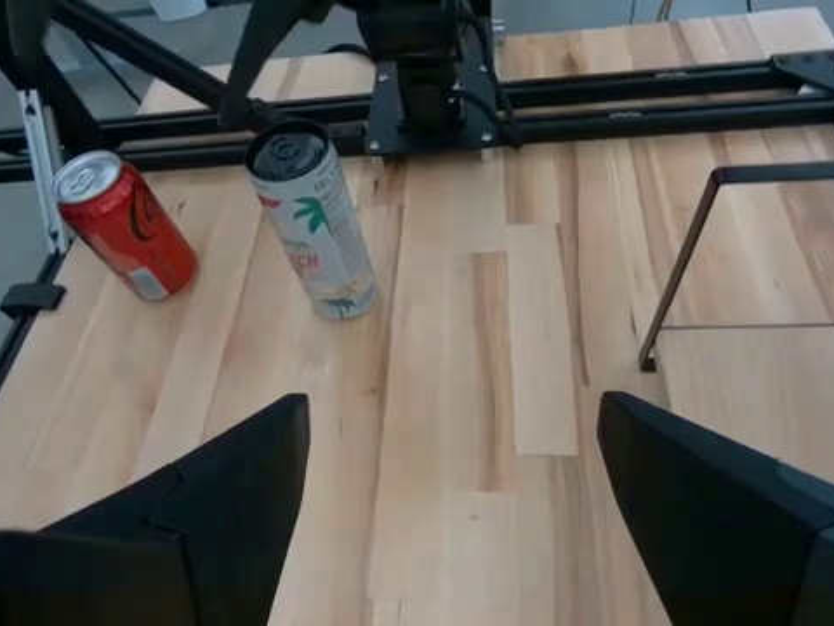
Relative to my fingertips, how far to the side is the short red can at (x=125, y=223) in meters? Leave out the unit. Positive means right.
-0.232
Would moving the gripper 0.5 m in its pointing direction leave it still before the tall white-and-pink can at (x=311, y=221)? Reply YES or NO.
NO.
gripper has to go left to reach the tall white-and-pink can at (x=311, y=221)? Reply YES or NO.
YES.
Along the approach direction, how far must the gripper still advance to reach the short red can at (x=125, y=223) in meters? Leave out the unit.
0.337
